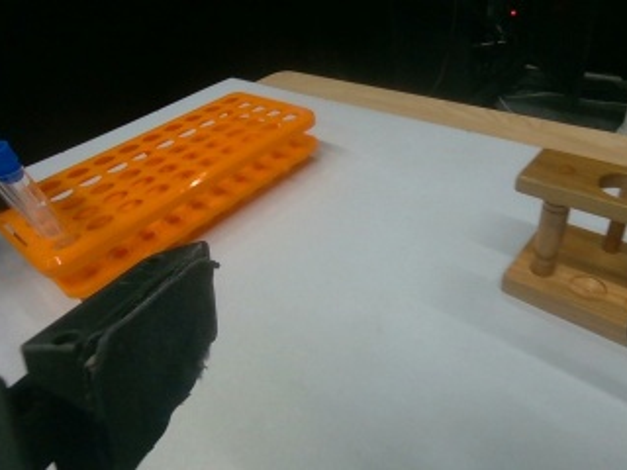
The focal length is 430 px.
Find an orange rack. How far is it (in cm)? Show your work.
Location: (140, 198)
Opposite edges: (27, 260), (299, 107)
Apparent size = √((299 - 27)² + (260 - 107)²) = 312 px
True size ≈ 24.0 cm
Depth = focal length · true size / apparent size = 430 · 24.0 / 312 = 33.1 cm
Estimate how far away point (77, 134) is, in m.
1.031
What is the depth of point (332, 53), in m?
1.576
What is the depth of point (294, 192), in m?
0.378
